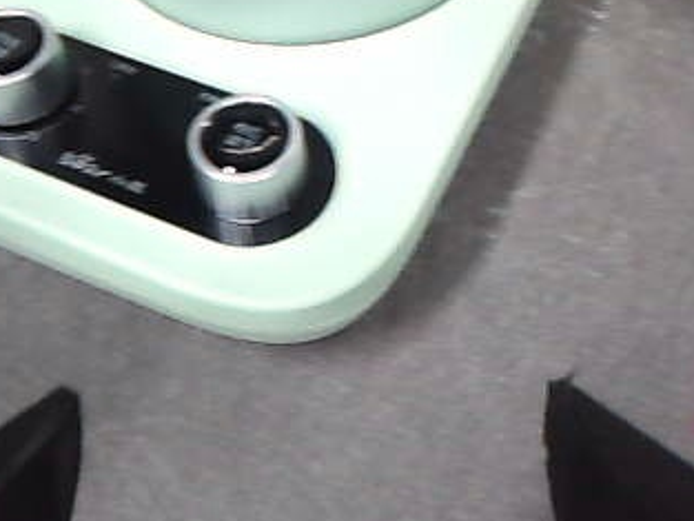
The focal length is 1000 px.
the point at [140, 98] distance from lens (centimeters) = 31.2
the point at [570, 477] distance from lens (centimeters) = 11.2
the point at [460, 366] distance from lens (centimeters) = 32.4
the point at [624, 182] distance from lens (centimeters) = 35.9
the point at [151, 187] distance from lens (centimeters) = 29.3
the point at [65, 211] distance from lens (centimeters) = 29.1
depth to the point at [672, 74] (centimeters) = 38.4
